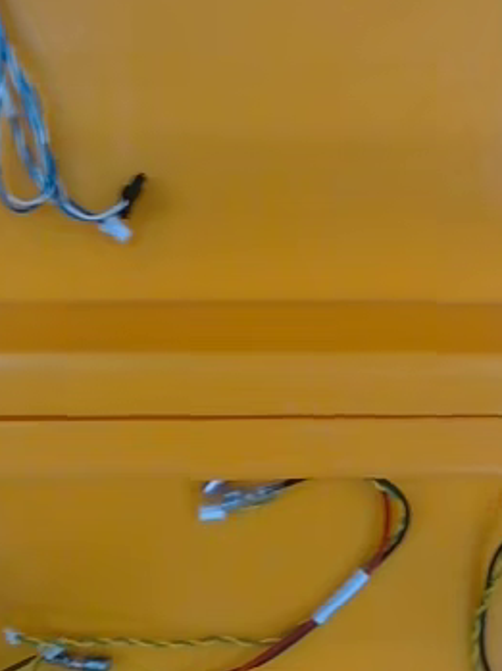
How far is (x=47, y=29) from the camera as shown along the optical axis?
226mm

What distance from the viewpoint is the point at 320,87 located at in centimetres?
22.9

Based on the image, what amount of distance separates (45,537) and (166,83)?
0.486 feet

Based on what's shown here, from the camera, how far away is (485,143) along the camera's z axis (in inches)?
9.13

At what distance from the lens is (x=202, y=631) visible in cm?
25.4

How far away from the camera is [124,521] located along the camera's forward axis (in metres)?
0.25

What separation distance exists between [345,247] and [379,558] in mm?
104

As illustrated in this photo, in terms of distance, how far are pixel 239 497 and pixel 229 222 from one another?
0.285ft

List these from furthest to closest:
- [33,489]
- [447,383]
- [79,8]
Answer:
1. [33,489]
2. [79,8]
3. [447,383]

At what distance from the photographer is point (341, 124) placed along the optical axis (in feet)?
0.76

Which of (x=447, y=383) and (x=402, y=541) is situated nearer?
(x=447, y=383)

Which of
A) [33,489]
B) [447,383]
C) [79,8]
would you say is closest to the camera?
[447,383]

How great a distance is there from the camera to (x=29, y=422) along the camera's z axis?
179 mm

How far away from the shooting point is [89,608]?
253 millimetres

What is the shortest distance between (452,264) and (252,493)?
0.10 meters

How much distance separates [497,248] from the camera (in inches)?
9.31

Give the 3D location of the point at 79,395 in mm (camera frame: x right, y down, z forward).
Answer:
(-40, 14, 178)

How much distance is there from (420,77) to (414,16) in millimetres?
17

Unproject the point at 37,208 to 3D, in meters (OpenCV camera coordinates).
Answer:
(-0.064, -0.037, 0.233)

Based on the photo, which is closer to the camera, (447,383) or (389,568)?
(447,383)

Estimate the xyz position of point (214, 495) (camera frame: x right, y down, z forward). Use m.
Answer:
(-0.012, 0.053, 0.246)

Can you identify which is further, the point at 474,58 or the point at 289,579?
the point at 289,579

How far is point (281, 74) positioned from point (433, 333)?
3.49 inches
